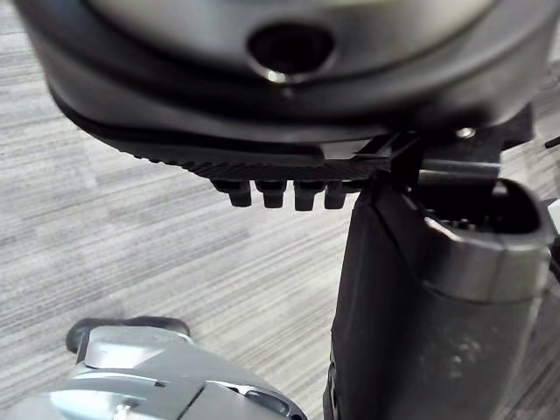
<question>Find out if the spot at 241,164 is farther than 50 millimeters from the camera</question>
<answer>Yes</answer>
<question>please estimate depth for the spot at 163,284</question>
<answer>Approximately 535 millimeters</answer>
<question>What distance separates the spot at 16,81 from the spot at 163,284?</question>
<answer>Approximately 474 millimeters</answer>
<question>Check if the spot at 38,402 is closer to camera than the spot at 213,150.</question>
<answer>No</answer>
